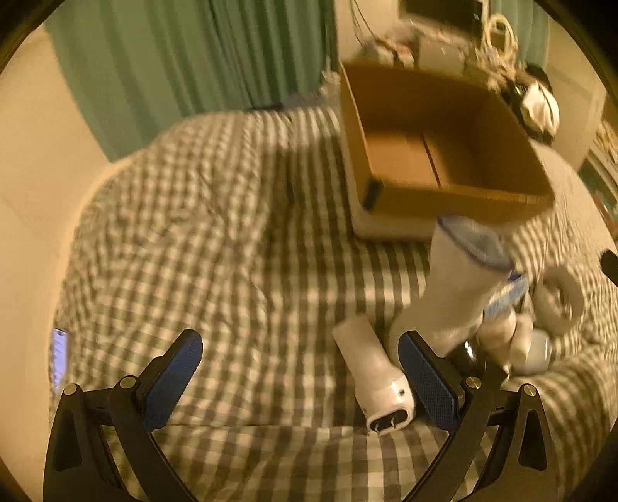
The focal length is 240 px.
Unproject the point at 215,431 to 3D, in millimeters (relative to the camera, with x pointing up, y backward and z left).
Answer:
(-141, -153, 71)

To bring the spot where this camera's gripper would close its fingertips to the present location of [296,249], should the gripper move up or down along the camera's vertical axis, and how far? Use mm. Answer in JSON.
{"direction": "up", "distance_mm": 49}

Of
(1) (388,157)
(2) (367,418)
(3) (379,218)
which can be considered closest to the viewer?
(2) (367,418)

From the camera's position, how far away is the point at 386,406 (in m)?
0.146

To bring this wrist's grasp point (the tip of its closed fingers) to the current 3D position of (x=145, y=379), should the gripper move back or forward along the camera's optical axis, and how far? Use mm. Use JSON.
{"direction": "back", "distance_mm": 68}

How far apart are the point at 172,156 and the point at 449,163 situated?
0.364 metres

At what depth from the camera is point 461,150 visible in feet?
0.813

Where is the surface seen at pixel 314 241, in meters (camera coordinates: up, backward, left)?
(0.022, -0.241, -0.014)

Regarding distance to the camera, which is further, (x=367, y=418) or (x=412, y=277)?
(x=412, y=277)

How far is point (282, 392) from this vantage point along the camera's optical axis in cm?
17.3

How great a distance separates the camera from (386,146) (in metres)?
0.260

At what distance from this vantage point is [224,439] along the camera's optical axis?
14.9cm

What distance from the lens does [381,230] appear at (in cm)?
21.1

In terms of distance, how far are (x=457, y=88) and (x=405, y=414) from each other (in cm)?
33.5

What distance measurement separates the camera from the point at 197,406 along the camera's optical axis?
16.3 centimetres

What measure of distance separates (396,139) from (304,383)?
11.80 inches

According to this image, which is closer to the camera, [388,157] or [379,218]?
[379,218]

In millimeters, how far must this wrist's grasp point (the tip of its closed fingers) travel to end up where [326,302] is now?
75

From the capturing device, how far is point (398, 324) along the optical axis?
17.0 cm

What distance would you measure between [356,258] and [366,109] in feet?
0.620

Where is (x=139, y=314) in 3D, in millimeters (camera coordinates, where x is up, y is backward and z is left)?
(-49, -188, 155)

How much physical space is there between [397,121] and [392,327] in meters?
0.254

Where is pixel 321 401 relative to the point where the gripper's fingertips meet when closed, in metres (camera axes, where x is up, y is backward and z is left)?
(-0.075, -0.036, -0.017)

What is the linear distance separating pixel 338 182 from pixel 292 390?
231mm

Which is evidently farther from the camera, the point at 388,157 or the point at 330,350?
the point at 388,157

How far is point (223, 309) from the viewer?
0.677 ft

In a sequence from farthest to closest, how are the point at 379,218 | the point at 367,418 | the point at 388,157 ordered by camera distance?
the point at 388,157, the point at 379,218, the point at 367,418
